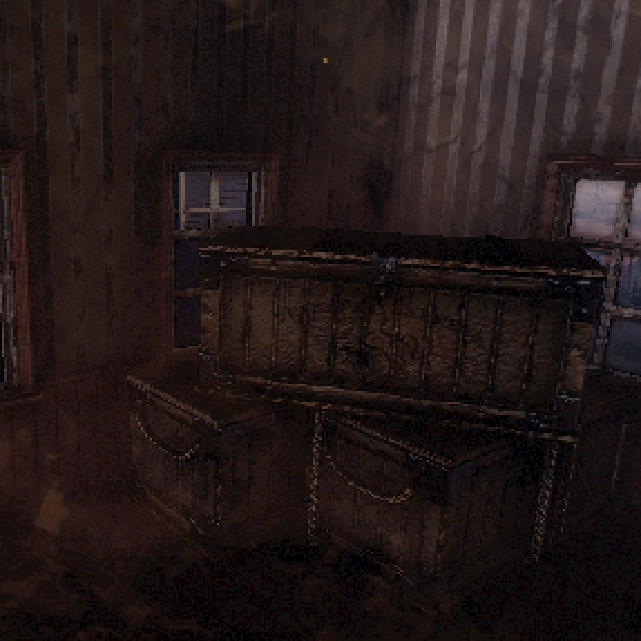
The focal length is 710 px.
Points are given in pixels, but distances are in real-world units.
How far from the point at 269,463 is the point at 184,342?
61.5 ft

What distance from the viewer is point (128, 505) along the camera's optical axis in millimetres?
4582

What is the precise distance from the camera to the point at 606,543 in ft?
15.6

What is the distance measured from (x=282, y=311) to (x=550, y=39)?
2.92 metres

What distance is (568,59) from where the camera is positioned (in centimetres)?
530

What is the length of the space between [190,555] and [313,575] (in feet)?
2.36

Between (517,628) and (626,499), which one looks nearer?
(517,628)

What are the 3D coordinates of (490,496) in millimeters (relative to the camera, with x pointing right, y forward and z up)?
(869, 4040, -955)

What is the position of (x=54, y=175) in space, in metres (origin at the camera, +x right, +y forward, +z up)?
(-1.64, 4.18, 0.89)

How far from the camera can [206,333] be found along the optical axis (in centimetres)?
410

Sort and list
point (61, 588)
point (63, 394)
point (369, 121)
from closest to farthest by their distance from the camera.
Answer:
1. point (61, 588)
2. point (63, 394)
3. point (369, 121)

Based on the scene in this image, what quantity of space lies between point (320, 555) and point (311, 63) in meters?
3.54

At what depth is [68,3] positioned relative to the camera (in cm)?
404

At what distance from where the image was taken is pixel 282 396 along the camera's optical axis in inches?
162

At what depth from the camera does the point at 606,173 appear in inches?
204

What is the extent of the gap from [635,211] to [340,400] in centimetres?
8746

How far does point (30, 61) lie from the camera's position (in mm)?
3938

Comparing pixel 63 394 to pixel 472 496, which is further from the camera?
pixel 63 394

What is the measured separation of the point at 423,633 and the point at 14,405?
2.64 metres

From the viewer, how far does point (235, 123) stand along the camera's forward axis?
5095 mm

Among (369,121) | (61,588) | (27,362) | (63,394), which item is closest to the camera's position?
(61,588)

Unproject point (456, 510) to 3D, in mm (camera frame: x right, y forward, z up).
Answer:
(661, 3826, -981)

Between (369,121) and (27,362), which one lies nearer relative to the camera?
(27,362)
